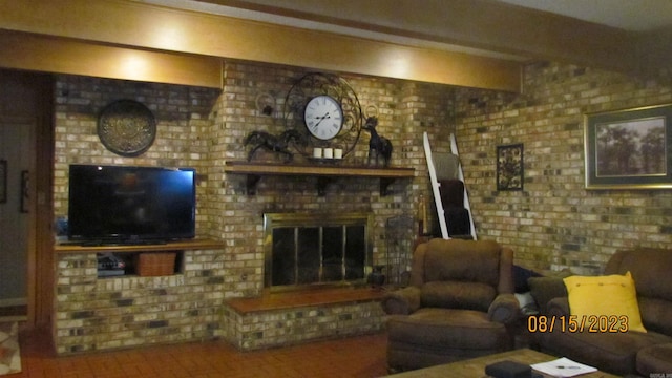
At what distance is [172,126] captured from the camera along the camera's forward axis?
550 cm

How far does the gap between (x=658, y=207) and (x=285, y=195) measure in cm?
325

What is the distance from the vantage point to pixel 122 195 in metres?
5.01

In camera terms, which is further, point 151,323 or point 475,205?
point 475,205

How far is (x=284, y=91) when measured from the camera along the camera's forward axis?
18.3ft

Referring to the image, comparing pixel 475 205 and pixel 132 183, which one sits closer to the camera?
pixel 132 183

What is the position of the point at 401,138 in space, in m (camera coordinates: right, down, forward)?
(0.71, -0.55, 6.13)

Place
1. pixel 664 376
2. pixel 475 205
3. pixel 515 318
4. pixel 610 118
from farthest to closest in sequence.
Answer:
pixel 475 205 → pixel 610 118 → pixel 515 318 → pixel 664 376

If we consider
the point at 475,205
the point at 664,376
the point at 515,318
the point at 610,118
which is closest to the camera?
the point at 664,376

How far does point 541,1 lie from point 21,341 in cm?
510

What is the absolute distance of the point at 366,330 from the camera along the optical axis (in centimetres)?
544

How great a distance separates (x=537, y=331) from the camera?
396 cm

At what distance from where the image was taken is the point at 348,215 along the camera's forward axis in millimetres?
5871

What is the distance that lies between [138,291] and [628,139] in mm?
4311

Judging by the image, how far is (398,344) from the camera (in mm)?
4027

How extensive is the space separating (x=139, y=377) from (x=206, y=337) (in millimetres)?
1074

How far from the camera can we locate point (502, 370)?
2.67 metres

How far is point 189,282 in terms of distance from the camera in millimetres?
5164

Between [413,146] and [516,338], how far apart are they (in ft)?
7.73

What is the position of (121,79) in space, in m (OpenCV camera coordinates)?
(-1.83, -0.94, 4.84)

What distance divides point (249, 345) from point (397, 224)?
6.76 feet

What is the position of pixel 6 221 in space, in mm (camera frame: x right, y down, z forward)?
(-3966, 386, 6844)
